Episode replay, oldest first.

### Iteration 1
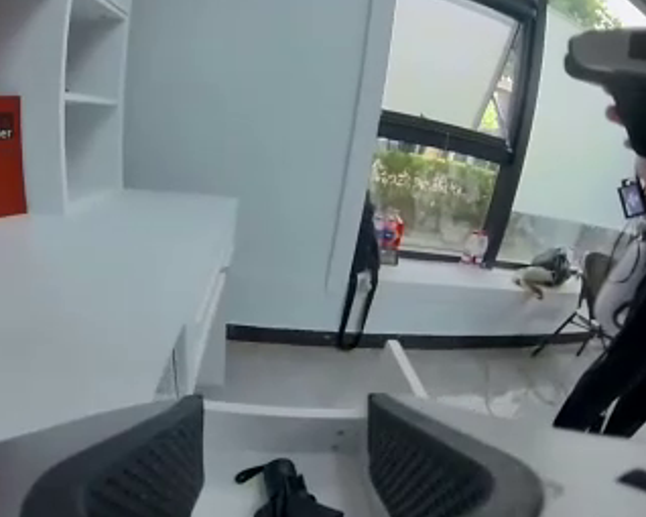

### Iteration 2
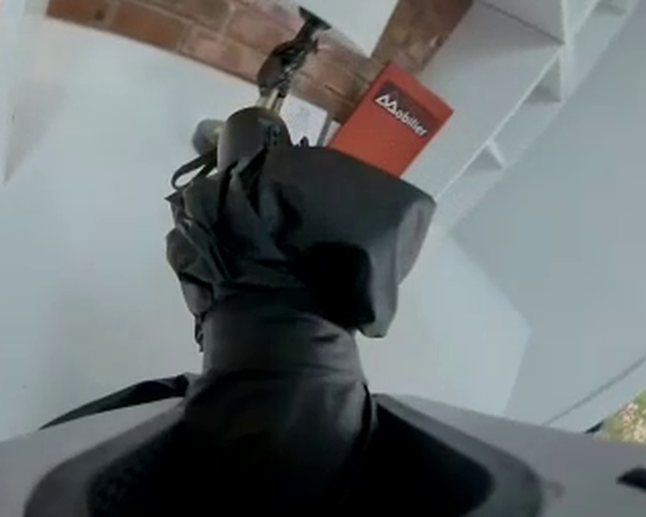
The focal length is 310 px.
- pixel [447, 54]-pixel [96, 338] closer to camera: Pixel [96, 338]
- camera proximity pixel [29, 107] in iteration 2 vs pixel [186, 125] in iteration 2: Pixel [29, 107] in iteration 2
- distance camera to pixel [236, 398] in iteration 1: 45.2 in
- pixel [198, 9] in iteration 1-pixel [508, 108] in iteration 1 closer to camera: Pixel [198, 9] in iteration 1
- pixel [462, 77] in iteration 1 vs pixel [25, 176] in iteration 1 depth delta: 41.4 in
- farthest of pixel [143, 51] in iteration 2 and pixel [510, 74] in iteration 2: Pixel [510, 74] in iteration 2
